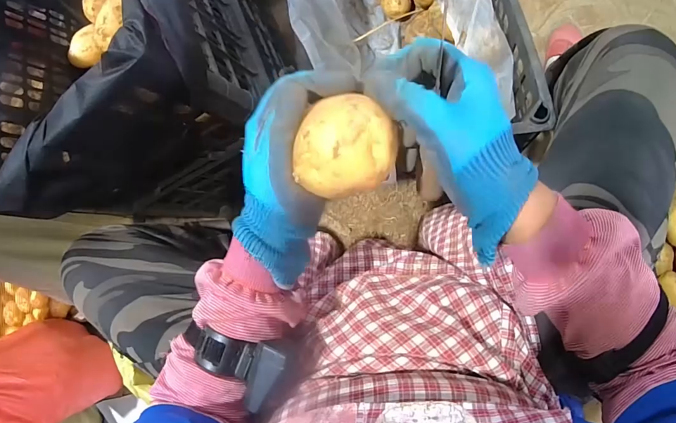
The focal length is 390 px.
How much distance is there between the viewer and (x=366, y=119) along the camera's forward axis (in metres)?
0.240

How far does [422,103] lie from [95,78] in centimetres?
26.3

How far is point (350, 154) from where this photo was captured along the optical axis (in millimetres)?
240

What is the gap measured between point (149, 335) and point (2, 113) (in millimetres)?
381

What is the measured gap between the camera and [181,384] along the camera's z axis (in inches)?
11.86

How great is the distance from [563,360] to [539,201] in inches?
5.95

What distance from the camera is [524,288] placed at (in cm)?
27.4

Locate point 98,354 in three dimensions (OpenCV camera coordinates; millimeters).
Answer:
(-617, 381, 830)

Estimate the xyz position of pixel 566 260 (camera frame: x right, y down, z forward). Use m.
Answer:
(0.157, 0.032, 0.231)

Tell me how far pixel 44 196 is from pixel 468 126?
45.4 centimetres

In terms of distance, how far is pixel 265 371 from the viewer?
0.980 ft

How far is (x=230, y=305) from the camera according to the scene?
307 mm

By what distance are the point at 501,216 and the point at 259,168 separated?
170 millimetres

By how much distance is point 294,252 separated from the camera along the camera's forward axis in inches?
12.73

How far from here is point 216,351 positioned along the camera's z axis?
30.5 centimetres

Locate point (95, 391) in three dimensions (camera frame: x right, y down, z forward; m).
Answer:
(-0.643, 0.497, 0.827)

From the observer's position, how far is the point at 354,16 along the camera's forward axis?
2.608 feet

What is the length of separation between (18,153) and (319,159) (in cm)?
31.6
